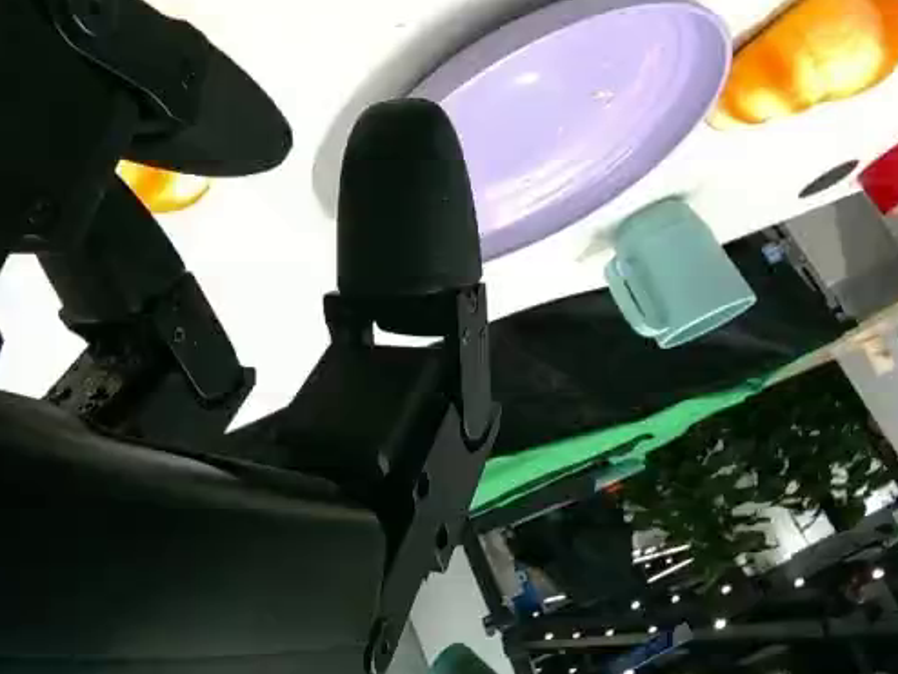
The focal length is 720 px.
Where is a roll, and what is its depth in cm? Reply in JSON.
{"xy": [815, 44], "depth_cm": 33.8}
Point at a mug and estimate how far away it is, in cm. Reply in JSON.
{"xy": [671, 269], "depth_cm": 51.6}
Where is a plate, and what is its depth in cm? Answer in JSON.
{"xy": [580, 100], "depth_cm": 34.4}
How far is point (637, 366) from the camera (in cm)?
104.0
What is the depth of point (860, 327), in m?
1.709
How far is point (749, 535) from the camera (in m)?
3.342
